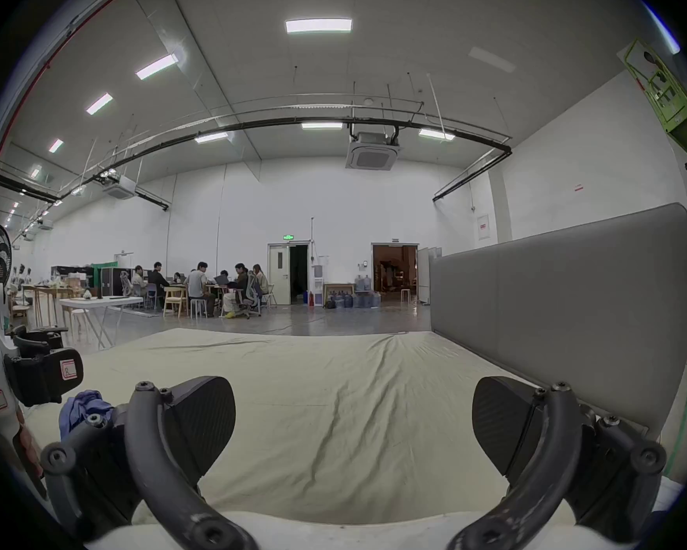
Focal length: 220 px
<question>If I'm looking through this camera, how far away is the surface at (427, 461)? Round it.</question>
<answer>0.3 metres</answer>
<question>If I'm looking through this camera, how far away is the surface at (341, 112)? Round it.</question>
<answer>4.8 metres</answer>
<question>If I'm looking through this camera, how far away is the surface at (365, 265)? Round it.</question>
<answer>7.4 metres</answer>
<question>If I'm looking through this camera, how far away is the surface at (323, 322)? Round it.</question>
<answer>4.6 metres</answer>
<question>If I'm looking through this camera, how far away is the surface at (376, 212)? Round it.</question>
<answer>7.5 metres</answer>
